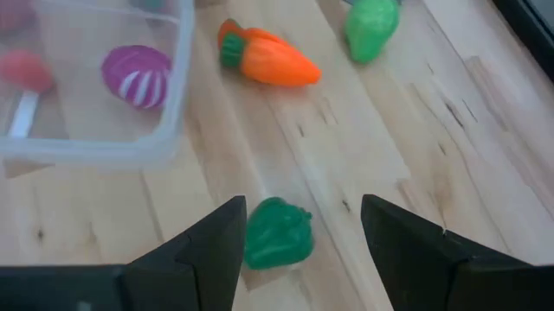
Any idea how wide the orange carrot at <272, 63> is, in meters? around 0.035 meters
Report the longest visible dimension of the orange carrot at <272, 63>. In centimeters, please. around 8.9 centimeters
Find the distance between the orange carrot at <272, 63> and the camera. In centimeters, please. around 23.8 centimeters
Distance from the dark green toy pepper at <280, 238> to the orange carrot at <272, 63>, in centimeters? around 14.4 centimeters
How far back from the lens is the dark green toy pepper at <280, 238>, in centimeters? around 18.5 centimeters
